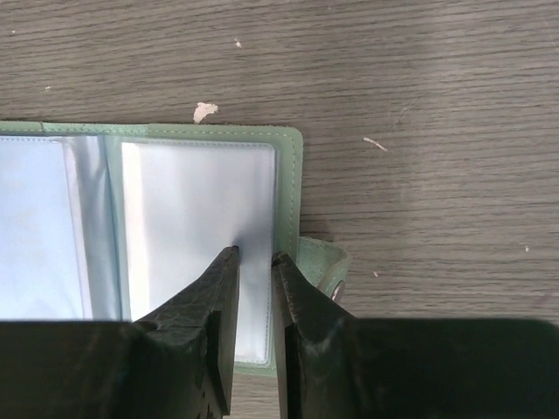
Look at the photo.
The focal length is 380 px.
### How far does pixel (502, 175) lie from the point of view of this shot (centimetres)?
Roughly 14.0 cm from the viewpoint.

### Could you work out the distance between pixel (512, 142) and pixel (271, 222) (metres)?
Around 0.091 m.

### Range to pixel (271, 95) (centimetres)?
Looks like 13.9 cm.

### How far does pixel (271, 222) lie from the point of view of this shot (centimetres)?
Estimated at 14.4 cm.

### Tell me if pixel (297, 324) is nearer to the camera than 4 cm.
no

